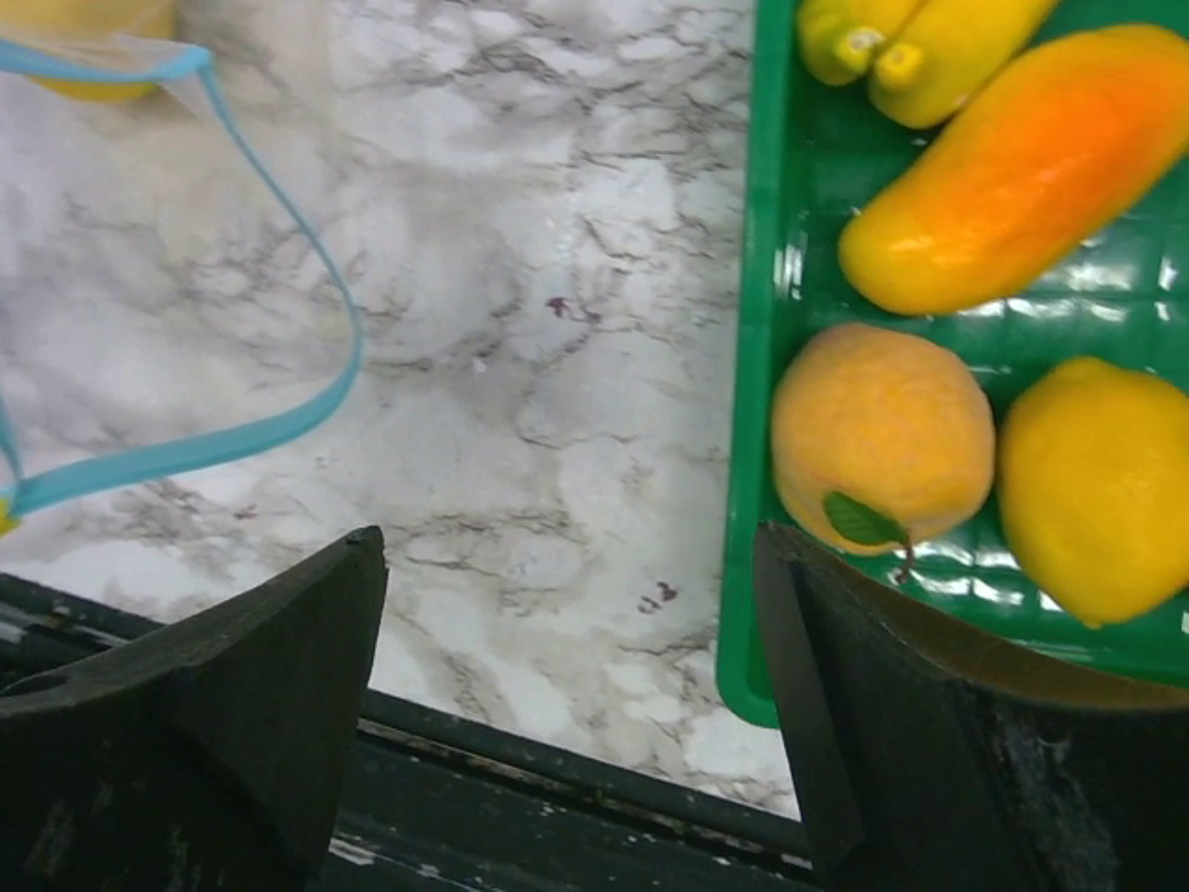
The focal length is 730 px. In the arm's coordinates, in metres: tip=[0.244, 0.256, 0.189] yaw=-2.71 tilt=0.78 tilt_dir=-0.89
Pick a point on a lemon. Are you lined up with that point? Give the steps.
Lemon: at (1091, 441)
Spot straight below the gripper: (684, 449)
Offset right in the image ≈ 0.138 m
Offset up in the image ≈ 0.010 m
Image right, in the arm's axes = (cos(yaw), sin(yaw)) = (cos(-2.71), sin(-2.71)) = (-0.908, -0.418)
Image up, in the arm's axes = (-sin(yaw), cos(yaw)) = (0.418, -0.908)
Move = offset right * image right + offset up * image up = 0.138 * (-0.908, -0.418) + 0.010 * (0.418, -0.908) = (-0.121, -0.067) m
Target = tip + move = (0.244, 0.256) + (-0.121, -0.067) = (0.123, 0.189) m
Distance to move = sqrt((-0.121)^2 + (-0.067)^2) = 0.138 m
Lined up (within 0.02 m)? 0.138 >= 0.02, so no
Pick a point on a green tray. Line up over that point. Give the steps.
Green tray: at (827, 149)
Spot straight below the gripper: (684, 449)
Offset right in the image ≈ 0.057 m
Offset up in the image ≈ 0.118 m
Image right, in the arm's axes = (cos(yaw), sin(yaw)) = (cos(-2.71), sin(-2.71)) = (-0.908, -0.418)
Image up, in the arm's axes = (-sin(yaw), cos(yaw)) = (0.418, -0.908)
Move = offset right * image right + offset up * image up = 0.057 * (-0.908, -0.418) + 0.118 * (0.418, -0.908) = (-0.002, -0.131) m
Target = tip + move = (0.244, 0.256) + (-0.002, -0.131) = (0.242, 0.125) m
Distance to move = sqrt((-0.002)^2 + (-0.131)^2) = 0.131 m
Lined up before moving (within 0.02 m)? 0.131 >= 0.02, so no
